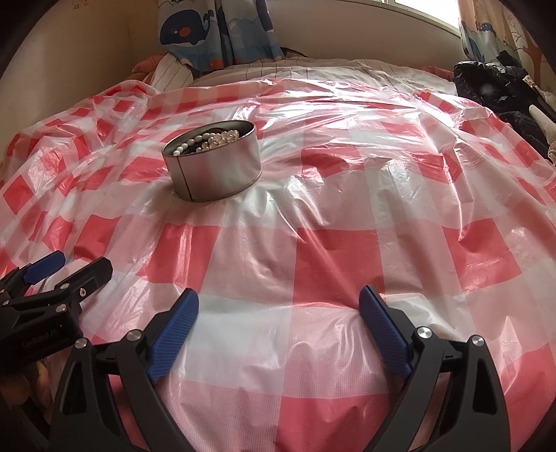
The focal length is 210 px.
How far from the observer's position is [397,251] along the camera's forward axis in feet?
0.396

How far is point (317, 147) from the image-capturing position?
0.679 feet

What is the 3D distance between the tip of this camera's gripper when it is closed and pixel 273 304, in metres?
0.016

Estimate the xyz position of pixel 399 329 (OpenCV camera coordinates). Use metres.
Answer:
(0.049, 0.040, 0.071)

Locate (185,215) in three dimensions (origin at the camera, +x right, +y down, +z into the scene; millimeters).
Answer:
(-81, -15, 171)

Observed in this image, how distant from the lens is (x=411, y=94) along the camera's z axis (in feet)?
1.456

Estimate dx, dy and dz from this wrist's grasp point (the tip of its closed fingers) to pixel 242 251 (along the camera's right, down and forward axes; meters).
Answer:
(-0.025, -0.025, 0.008)

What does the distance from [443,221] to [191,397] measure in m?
0.188

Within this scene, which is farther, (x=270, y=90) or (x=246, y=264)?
(x=270, y=90)

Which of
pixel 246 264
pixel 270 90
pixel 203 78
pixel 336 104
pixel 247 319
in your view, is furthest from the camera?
pixel 203 78

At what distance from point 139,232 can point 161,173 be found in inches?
3.65

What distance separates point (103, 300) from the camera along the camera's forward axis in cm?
11.0

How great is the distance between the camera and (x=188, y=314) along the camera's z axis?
0.097 m

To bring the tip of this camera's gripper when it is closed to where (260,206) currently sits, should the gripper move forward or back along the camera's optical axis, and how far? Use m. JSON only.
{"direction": "forward", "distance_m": 0.033}

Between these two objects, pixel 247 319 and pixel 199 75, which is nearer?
pixel 247 319

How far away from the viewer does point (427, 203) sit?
0.443 feet

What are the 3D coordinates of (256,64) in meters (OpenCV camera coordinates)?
(-0.094, -0.695, 0.673)

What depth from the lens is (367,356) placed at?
0.083m

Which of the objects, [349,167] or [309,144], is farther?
[309,144]

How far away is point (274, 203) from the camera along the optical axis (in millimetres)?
161

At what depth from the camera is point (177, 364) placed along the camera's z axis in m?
0.084

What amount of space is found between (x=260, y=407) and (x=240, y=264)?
0.280 feet

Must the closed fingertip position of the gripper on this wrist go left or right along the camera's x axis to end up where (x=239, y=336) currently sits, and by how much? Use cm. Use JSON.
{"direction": "left", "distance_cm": 2.2}

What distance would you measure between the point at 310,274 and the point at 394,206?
0.264 feet

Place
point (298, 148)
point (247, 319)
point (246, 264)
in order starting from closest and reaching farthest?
point (247, 319), point (246, 264), point (298, 148)

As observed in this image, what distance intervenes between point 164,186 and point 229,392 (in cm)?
20.2

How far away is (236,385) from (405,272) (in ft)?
0.363
